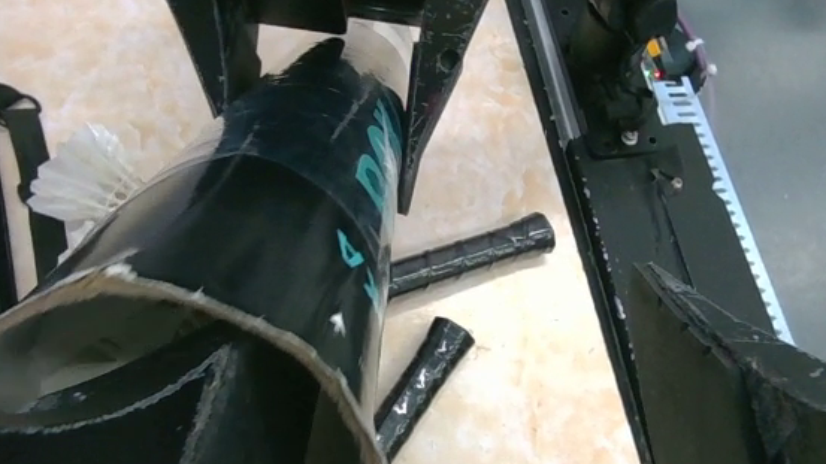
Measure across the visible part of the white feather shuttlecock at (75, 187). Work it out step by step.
Physical span ≈ 6.1 cm
Opposite edges: (46, 214), (123, 146)
Apparent span = sqrt((123 - 46)^2 + (214 - 146)^2) = 103 px
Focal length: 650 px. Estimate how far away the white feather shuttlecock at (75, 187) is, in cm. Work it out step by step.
Distance = focal length * physical span / apparent span = 650 * 6.1 / 103 = 38.5 cm
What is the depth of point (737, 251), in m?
0.50
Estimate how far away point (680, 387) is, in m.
0.11
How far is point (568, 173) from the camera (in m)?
0.53
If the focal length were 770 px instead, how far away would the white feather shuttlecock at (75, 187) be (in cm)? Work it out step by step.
Distance = focal length * physical span / apparent span = 770 * 6.1 / 103 = 45.6 cm
